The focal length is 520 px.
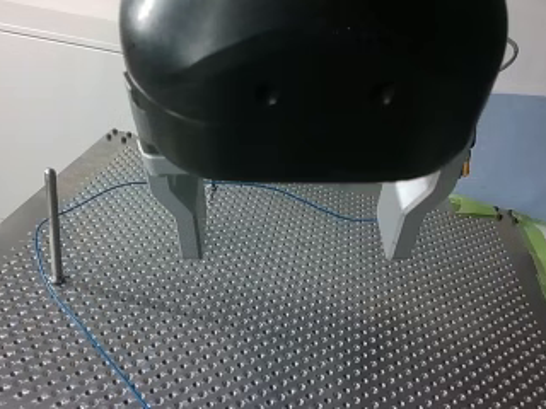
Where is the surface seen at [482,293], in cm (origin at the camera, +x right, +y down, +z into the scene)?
(30.7, 13.2, 77.2)

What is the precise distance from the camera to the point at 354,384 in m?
0.579

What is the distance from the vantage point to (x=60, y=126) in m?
1.612

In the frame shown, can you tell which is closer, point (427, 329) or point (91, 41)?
point (427, 329)

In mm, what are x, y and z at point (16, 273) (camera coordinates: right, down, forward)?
(-323, 87, 643)

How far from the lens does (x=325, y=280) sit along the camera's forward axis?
2.420 ft

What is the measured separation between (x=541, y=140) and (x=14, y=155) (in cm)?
152.9

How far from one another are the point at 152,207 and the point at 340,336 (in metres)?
0.373

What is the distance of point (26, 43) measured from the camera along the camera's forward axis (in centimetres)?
149.3

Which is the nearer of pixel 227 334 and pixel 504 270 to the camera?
pixel 227 334

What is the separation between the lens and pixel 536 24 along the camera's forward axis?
133.8 cm

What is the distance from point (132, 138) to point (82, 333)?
54.5cm

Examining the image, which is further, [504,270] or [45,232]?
[504,270]

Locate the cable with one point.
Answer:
(92, 339)

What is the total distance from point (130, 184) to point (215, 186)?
0.148m

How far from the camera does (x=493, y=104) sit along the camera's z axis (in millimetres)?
1144

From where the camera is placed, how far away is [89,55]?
58.28 inches

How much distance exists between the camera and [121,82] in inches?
59.38

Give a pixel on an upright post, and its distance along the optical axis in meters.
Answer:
[53,225], 0.601 meters
